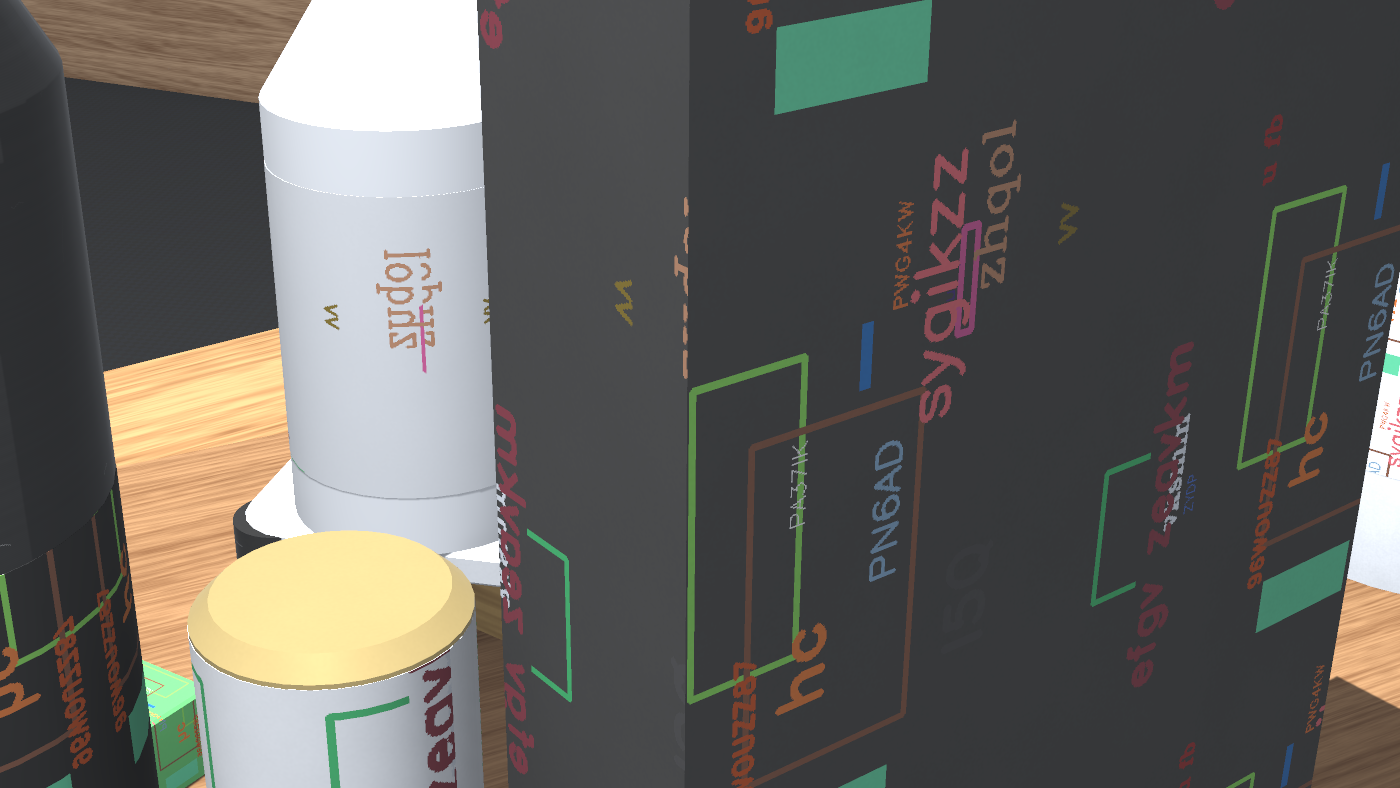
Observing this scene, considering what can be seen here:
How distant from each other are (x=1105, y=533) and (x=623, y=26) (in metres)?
0.148

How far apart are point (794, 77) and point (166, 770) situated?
0.320 m

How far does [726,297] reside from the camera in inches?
11.08

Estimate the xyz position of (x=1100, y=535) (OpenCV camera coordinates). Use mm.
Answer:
(76, 27, 362)

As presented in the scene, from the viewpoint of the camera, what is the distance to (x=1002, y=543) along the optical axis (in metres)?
0.344

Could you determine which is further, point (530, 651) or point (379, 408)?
point (379, 408)

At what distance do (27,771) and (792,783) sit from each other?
13.5 cm

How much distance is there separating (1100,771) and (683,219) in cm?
17.7

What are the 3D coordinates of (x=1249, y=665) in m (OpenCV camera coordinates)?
(0.119, 0.059, 0.413)

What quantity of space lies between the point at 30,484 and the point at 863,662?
14.5cm

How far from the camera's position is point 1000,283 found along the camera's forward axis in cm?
31.9

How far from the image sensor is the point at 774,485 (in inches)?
11.87

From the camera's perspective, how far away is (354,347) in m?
0.423

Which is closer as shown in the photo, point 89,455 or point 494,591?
point 89,455

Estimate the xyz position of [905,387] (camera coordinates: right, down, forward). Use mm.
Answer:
(34, -1, 313)

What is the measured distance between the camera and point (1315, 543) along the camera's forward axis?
41.3 centimetres

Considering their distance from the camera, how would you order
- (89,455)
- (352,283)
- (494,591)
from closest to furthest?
(89,455) → (352,283) → (494,591)

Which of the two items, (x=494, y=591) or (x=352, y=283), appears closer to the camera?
(x=352, y=283)

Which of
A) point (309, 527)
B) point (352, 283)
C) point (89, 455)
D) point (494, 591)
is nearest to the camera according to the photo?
point (89, 455)

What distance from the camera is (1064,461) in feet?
1.138

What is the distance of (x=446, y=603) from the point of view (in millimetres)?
353

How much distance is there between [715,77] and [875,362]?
62 mm

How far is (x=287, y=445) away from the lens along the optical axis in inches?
28.10
